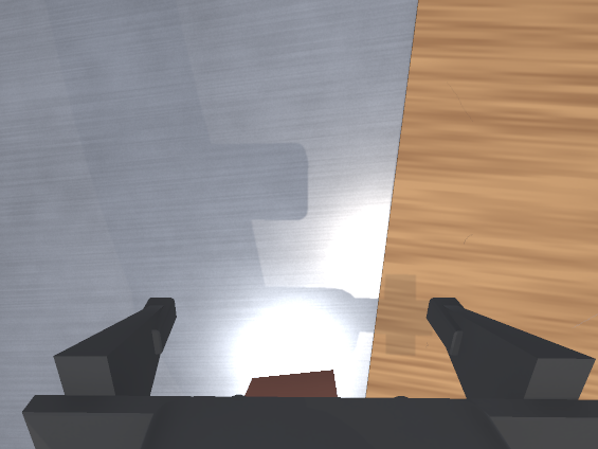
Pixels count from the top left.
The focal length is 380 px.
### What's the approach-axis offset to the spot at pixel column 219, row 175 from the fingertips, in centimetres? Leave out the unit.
6.4

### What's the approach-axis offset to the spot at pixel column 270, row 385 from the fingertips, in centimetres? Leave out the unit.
1.6

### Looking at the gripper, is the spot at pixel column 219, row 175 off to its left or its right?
left

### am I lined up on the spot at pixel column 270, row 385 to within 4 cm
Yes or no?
no

